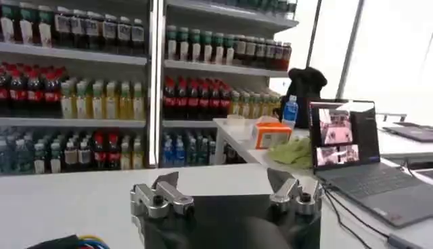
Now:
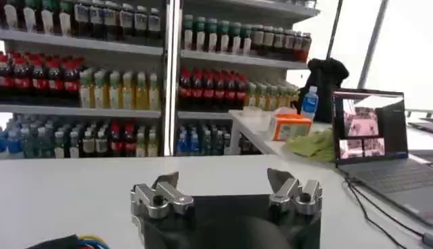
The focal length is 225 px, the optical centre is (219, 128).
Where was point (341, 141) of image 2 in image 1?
[318, 149]
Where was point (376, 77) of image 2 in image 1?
[354, 83]
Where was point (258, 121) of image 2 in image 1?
[242, 129]
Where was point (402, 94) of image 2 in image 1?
[373, 102]
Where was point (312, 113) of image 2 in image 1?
[292, 121]
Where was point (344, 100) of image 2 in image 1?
[320, 110]
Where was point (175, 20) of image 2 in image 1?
[159, 31]
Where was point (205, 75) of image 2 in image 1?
[189, 84]
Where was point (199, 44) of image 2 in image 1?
[182, 54]
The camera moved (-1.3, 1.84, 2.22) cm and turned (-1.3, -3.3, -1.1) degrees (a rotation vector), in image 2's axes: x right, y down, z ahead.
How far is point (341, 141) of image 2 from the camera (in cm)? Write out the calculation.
Same point in image 1: (318, 149)
Lens distortion: small
Without the rotation = (318, 149) rotated by (1.3, 3.3, 1.1) degrees = (333, 146)
Parallax in x = 333 − 341 = -8 px, too small to triangulate
Estimated depth ≈ 69.5 cm
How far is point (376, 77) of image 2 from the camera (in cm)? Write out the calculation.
Same point in image 1: (354, 83)
Lens distortion: small
Without the rotation = (354, 83) rotated by (1.3, 3.3, 1.1) degrees = (374, 79)
Parallax in x = 374 − 376 = -2 px, too small to triangulate
Estimated depth ≈ 240.2 cm
